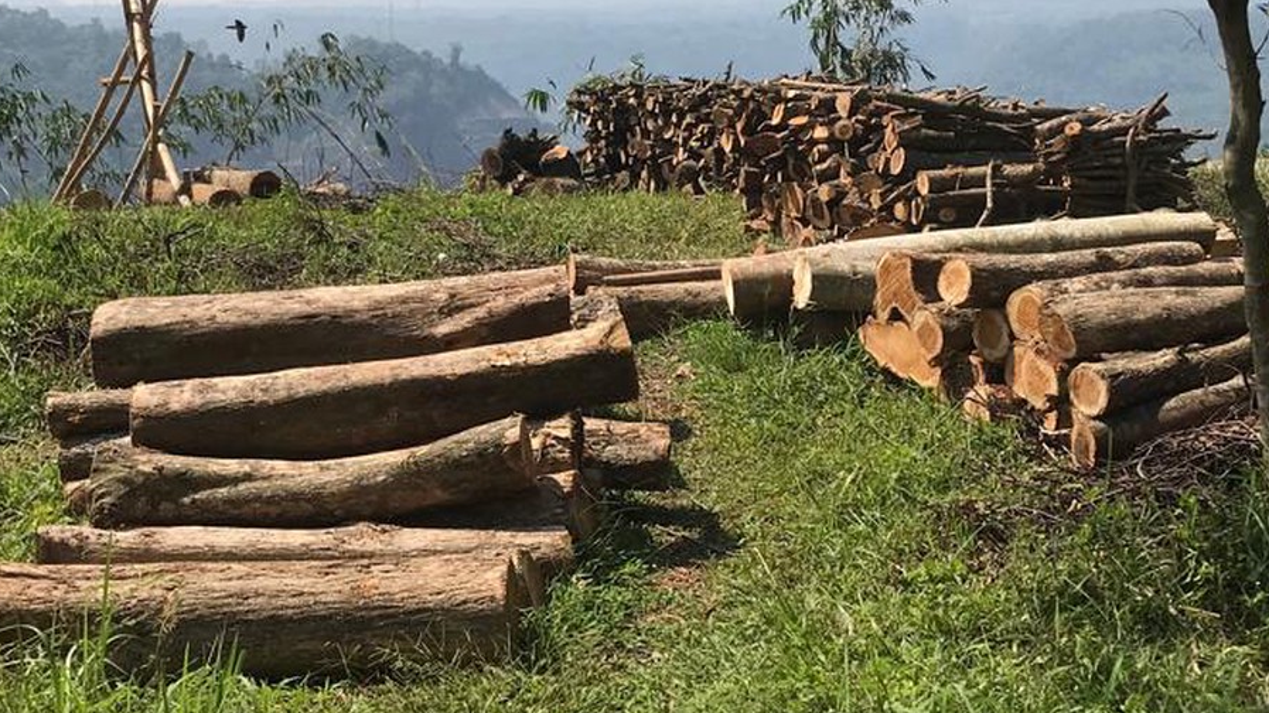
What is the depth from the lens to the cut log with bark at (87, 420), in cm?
587.9
